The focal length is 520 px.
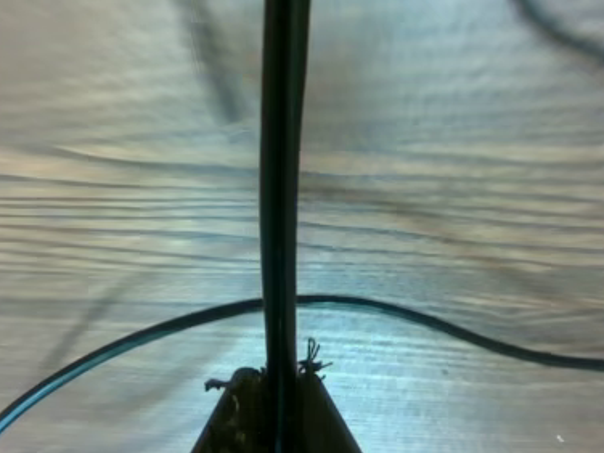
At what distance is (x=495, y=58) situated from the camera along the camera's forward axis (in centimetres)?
20.0

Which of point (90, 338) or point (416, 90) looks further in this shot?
point (90, 338)

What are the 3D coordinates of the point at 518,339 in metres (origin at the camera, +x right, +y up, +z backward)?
(0.097, -0.051, -0.238)

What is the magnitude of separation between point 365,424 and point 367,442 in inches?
0.42

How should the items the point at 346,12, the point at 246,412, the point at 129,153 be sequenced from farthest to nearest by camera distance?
the point at 129,153, the point at 346,12, the point at 246,412

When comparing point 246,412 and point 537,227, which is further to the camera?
point 537,227

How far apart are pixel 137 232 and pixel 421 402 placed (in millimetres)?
155

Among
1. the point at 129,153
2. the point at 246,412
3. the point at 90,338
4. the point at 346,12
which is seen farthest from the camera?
the point at 90,338

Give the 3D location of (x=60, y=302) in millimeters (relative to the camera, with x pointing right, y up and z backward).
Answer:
(-114, -36, -244)

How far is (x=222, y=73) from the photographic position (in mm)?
207

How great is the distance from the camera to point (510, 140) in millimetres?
210

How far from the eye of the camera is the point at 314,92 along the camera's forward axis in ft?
0.680

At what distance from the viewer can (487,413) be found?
251mm

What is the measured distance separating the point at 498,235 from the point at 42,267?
0.672 feet

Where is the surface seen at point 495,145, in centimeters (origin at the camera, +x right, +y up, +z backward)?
(7.8, 3.3, -21.1)

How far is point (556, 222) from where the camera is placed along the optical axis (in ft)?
0.721

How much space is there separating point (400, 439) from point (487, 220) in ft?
0.383

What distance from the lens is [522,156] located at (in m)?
0.212

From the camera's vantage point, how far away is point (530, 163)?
8.35 inches

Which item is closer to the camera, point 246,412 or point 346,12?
point 246,412

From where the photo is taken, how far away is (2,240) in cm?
23.5

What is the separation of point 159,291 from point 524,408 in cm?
17.9

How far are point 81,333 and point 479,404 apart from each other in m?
0.192
